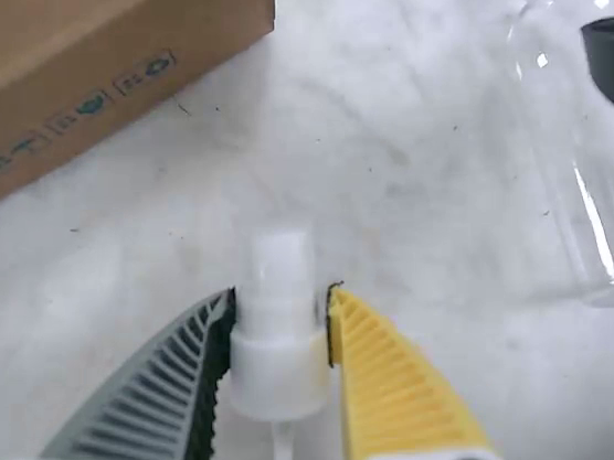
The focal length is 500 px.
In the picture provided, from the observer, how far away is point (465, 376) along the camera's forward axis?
170 mm

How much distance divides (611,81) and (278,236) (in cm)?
7.5

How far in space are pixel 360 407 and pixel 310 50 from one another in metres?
0.14

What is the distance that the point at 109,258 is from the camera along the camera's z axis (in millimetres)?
176

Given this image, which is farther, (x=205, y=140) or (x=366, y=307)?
(x=205, y=140)

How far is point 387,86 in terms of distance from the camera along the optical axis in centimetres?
18.3

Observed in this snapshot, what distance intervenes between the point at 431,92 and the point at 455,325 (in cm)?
8.3

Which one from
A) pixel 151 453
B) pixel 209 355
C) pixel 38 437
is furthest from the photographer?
pixel 38 437

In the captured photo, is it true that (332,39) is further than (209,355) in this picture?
Yes

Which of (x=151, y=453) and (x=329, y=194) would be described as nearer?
(x=151, y=453)

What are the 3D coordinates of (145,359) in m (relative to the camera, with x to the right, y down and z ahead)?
(-0.033, 0.026, 0.101)

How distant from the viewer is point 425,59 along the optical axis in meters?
0.18

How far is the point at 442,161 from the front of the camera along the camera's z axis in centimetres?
17.9

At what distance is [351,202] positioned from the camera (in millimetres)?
179

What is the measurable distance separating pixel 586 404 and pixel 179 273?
14.4 cm

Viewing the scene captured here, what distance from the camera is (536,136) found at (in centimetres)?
17.8

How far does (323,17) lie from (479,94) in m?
0.06

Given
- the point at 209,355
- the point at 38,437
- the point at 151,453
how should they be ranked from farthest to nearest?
the point at 38,437, the point at 209,355, the point at 151,453

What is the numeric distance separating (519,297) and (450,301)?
0.02 meters

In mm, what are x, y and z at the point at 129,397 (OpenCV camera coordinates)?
(-33, 31, 91)

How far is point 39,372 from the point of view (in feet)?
0.56

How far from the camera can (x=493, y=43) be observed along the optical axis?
0.18 meters

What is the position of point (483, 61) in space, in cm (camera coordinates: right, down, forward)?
(6.3, -6.0, 18.1)
